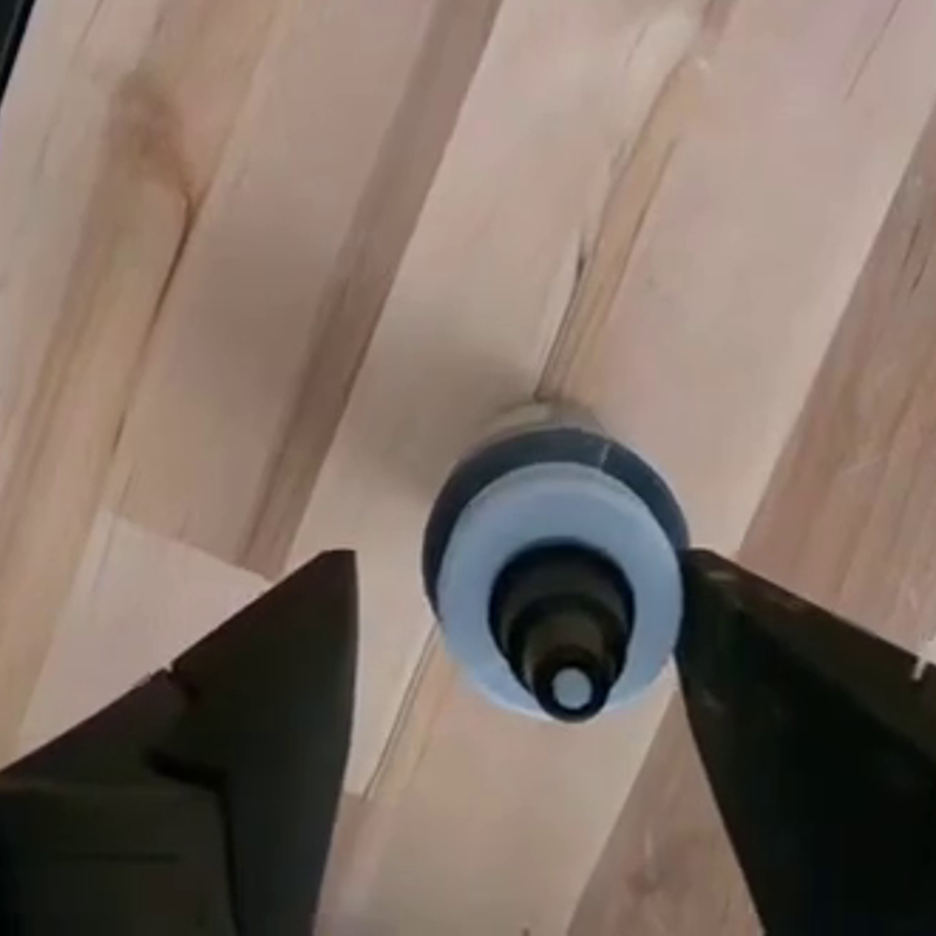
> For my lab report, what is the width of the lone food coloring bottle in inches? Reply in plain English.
The real-world width of the lone food coloring bottle is close to 1.4 inches.
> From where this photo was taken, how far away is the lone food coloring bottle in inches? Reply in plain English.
By my estimate, the lone food coloring bottle is 3.8 inches from the camera.
